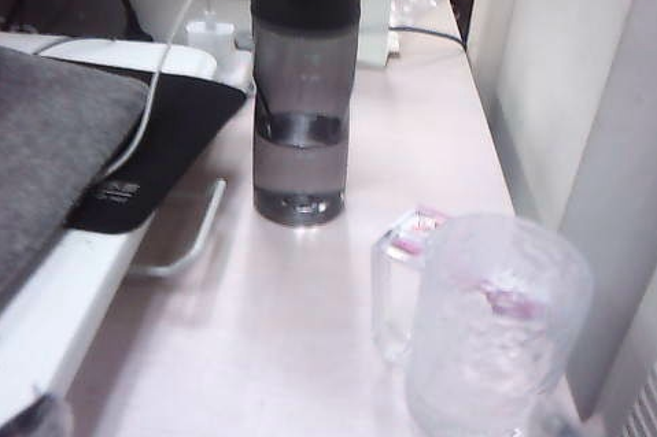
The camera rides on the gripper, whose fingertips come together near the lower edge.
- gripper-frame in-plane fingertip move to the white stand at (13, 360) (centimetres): left 14.0; down 11.9
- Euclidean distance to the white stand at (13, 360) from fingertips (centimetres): 22.5
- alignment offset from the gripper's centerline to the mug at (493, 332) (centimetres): right 6.7; down 11.5
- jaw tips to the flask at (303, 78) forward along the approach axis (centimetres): 32.4
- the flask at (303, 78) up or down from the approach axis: down
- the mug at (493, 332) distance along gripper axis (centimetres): 14.5
